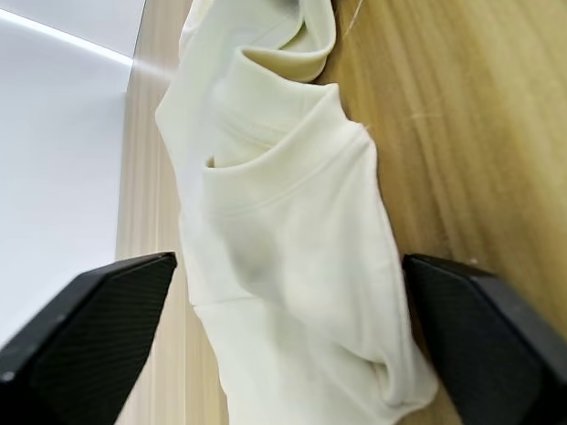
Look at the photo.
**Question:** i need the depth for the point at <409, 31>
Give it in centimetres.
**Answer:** approximately 10.2 centimetres

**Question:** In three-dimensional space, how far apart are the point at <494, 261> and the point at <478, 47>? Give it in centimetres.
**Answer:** approximately 6.3 centimetres

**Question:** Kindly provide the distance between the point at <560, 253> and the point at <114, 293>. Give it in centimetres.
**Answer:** approximately 10.9 centimetres

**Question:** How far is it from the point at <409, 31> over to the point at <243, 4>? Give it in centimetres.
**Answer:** approximately 8.6 centimetres

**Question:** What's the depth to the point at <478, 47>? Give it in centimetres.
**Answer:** approximately 8.5 centimetres

